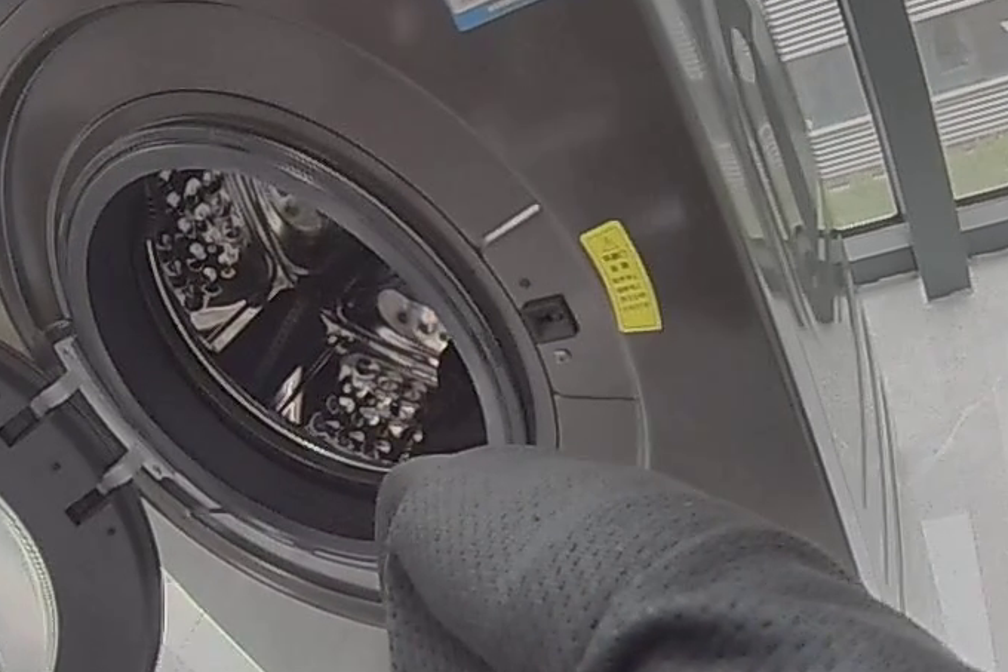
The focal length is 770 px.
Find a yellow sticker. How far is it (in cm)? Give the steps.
Location: (612, 248)
Edge pixels: (599, 224), (647, 331)
Size in pixels = sqrt((647 - 599)^2 + (331 - 224)^2) = 117 px
Physical size: about 5.2 cm
Distance = focal length * physical size / size in pixels = 770 * 5.2 / 117 = 34.2 cm
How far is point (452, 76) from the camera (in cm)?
29.9
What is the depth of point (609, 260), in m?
0.32
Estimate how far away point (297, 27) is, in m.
0.31
